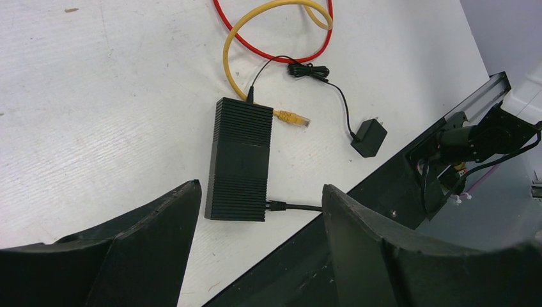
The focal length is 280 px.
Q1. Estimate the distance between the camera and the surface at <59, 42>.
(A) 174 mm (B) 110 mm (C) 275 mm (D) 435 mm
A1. (C)

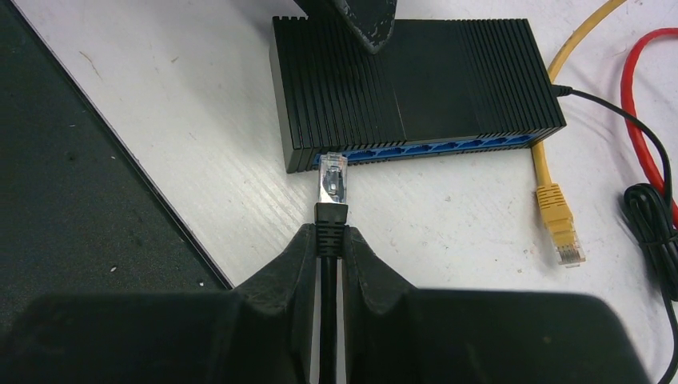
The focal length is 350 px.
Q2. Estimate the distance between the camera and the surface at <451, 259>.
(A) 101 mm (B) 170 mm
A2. (B)

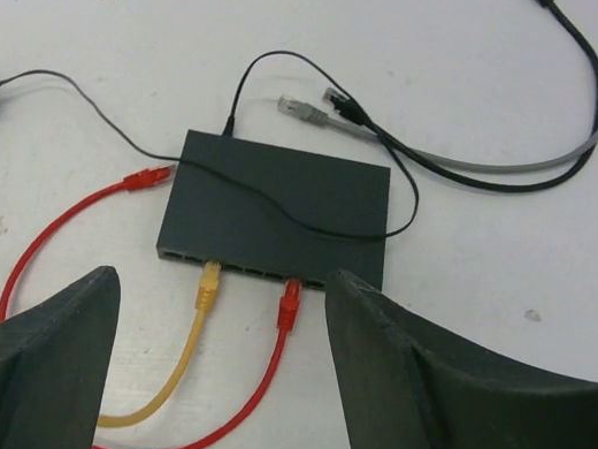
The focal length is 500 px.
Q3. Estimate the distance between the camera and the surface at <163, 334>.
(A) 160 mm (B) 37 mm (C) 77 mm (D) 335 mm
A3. (D)

